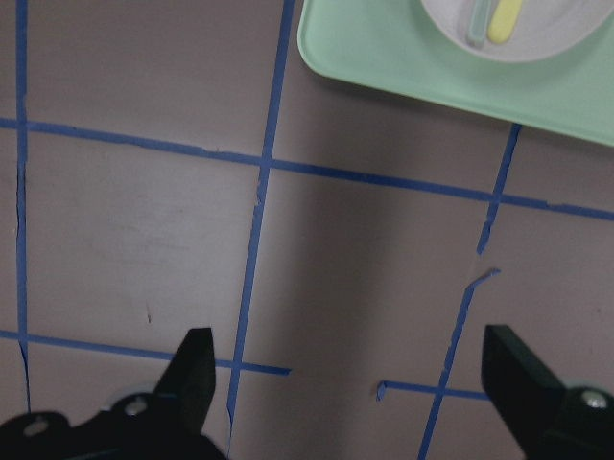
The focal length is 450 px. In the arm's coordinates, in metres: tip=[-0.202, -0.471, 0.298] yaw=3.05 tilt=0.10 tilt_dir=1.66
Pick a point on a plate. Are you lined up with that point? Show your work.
Plate: at (551, 26)
Spot straight below the gripper: (326, 176)
Offset right in the picture ≈ 0.201 m
Offset up in the picture ≈ 0.134 m
Picture right, in the arm's axes = (cos(yaw), sin(yaw)) = (cos(3.05), sin(3.05)) = (-0.996, 0.091)
Picture up, in the arm's axes = (-sin(yaw), cos(yaw)) = (-0.091, -0.996)
Move = offset right × picture right + offset up × picture up = 0.201 × (-0.996, 0.091) + 0.134 × (-0.091, -0.996) = (-0.212, -0.115) m
New position = tip + move = (-0.202, -0.471) + (-0.212, -0.115) = (-0.414, -0.586) m
Length of the move = √((-0.212)² + (-0.115)²) = 0.241 m
Lined up (within 0.02 m)? 0.241 ≥ 0.02, so no
